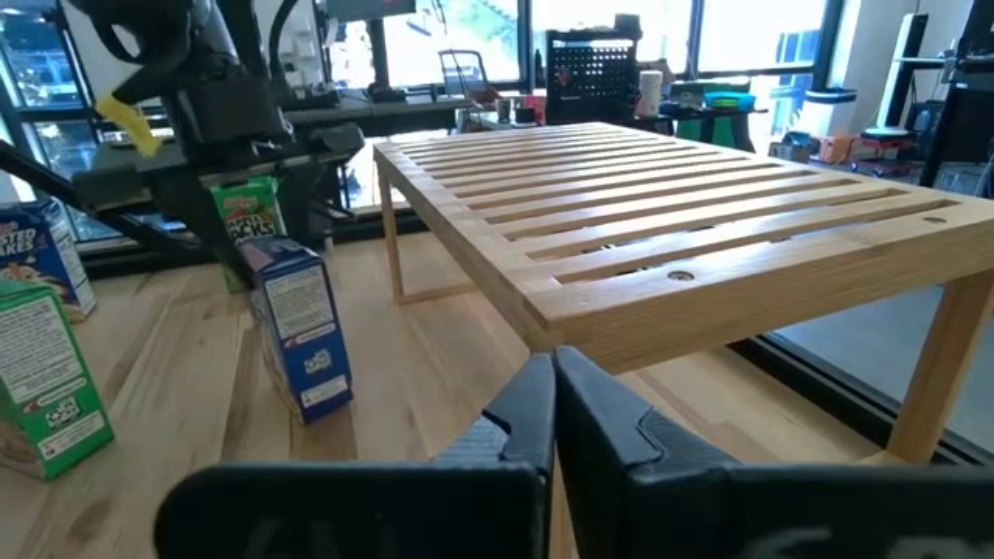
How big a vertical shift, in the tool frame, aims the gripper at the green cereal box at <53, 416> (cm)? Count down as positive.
13.9
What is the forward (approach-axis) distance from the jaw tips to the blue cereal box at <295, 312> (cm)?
21.8
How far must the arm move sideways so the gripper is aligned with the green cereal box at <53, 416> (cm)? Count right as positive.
-30.2
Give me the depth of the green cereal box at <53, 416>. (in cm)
31.9
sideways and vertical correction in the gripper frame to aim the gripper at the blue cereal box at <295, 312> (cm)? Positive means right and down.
-15.6, 8.7
